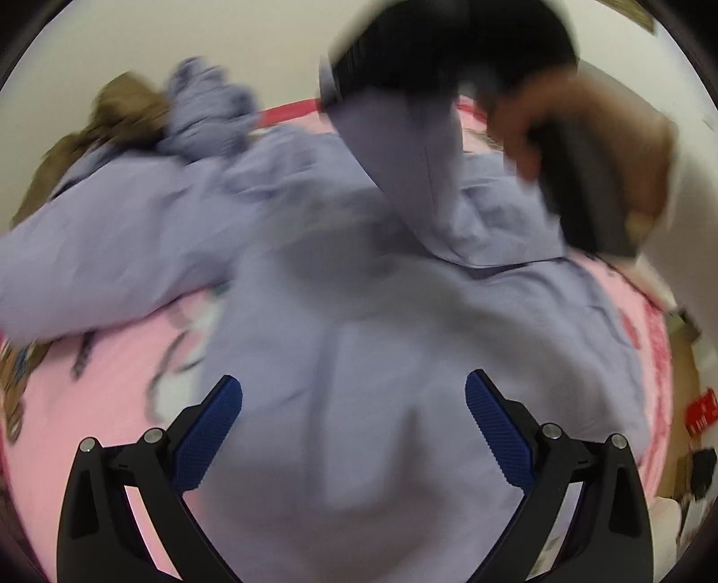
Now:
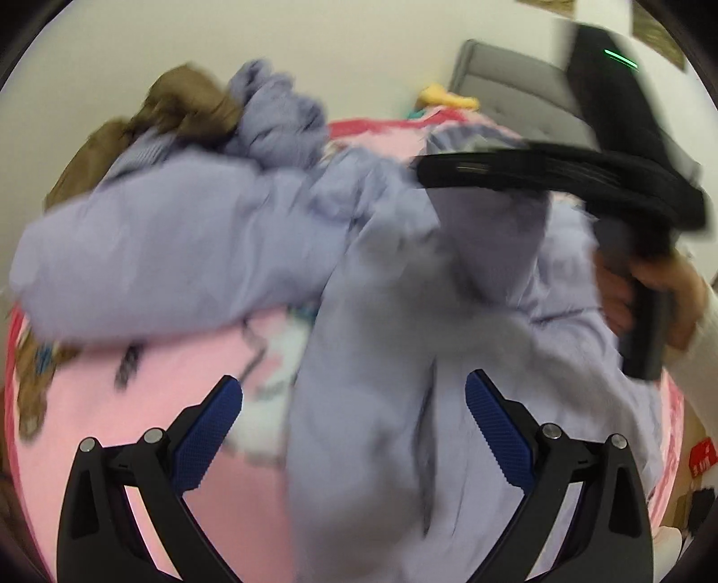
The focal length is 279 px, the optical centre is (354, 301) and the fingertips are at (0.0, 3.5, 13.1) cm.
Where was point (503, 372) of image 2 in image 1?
[417, 332]
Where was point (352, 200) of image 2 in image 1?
[269, 176]
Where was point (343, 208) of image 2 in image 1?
[259, 184]
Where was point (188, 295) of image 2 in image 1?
[117, 287]
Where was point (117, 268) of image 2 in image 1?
[60, 271]
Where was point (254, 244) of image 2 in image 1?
[173, 231]
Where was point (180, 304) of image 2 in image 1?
[112, 295]
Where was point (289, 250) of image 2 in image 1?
[205, 232]
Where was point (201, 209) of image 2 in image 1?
[126, 206]
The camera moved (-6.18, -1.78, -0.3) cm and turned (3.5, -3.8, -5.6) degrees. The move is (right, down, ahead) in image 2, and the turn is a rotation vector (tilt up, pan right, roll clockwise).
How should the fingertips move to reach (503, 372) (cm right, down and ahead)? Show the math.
In image 1: (417, 332)
Lens distortion: too large to triangulate
Estimated depth ~ 19.2 cm
Right of the camera ~ 11.8 cm
Down from the camera ~ 5.6 cm
Offset = (right, down, depth) - fingertips = (11.8, 5.6, 19.2) - (0.0, 3.5, 13.1) = (11.8, 2.1, 6.1) cm
Between the fingers? no
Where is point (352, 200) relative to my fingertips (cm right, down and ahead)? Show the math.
In image 1: (269, 176)
Lens distortion: too large to triangulate
Estimated depth ~ 29.4 cm
Right of the camera ~ -0.3 cm
Down from the camera ~ -11.2 cm
Offset = (right, down, depth) - fingertips = (-0.3, -11.2, 29.4) - (0.0, 3.5, 13.1) = (-0.3, -14.7, 16.3) cm
Between the fingers? no
